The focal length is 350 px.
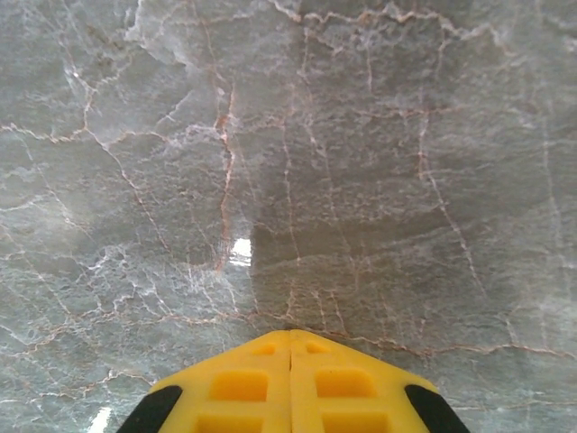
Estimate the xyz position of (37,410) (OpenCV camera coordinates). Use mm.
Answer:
(-96, 74, 132)

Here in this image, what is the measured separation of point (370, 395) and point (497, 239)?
0.04 meters

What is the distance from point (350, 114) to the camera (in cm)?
6.6

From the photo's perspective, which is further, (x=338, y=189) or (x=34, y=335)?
(x=34, y=335)

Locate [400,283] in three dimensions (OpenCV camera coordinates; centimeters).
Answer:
(2.4, 1.6, 7.9)

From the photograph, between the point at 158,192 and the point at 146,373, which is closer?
the point at 158,192

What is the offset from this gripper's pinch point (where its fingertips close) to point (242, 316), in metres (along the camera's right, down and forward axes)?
(-0.013, -0.008, -0.002)

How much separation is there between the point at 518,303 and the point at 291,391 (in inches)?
2.05

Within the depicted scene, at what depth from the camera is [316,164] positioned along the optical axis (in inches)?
2.80

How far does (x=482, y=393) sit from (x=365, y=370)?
0.04 meters

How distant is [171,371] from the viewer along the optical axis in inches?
4.20

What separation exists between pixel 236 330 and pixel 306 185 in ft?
0.15

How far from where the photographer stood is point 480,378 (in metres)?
0.09

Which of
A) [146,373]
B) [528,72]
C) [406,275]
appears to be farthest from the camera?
[146,373]

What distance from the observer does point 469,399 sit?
8.9 cm

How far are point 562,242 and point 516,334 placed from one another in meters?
0.02

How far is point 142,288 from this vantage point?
3.73 inches

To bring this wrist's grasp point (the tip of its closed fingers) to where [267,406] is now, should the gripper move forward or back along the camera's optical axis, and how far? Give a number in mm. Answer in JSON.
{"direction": "back", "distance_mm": 36}

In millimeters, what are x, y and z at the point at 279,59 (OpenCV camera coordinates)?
(-2, -28, 64)

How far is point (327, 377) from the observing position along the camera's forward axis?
7.0cm

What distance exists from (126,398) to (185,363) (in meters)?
0.03

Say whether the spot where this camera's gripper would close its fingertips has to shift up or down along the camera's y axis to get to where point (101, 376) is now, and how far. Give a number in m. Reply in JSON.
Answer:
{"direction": "down", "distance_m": 0.019}

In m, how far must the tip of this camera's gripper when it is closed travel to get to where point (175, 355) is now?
0.04

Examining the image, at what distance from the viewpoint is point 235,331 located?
0.10 metres

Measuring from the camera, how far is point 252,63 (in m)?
0.07

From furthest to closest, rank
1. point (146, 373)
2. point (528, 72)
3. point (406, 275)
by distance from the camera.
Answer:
point (146, 373)
point (406, 275)
point (528, 72)
